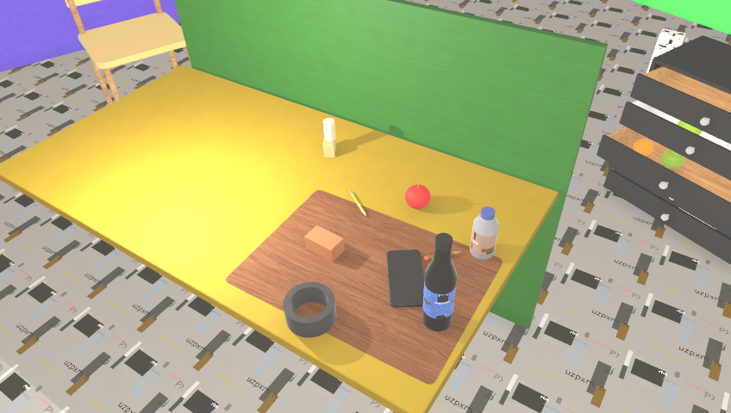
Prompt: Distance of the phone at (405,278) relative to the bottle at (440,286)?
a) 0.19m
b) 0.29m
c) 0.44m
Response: a

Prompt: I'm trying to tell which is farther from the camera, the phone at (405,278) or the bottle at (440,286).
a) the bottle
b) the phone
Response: b

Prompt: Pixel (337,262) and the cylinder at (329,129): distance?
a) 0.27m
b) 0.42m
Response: b

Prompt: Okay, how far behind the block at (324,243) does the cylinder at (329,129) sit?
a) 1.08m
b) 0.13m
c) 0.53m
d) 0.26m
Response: d

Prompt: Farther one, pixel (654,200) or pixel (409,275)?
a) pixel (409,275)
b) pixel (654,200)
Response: b

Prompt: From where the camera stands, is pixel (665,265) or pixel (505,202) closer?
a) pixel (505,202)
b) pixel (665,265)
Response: a

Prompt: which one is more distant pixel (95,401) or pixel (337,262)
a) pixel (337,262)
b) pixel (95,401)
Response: b

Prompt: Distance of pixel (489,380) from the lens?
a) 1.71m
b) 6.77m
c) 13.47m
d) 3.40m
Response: a

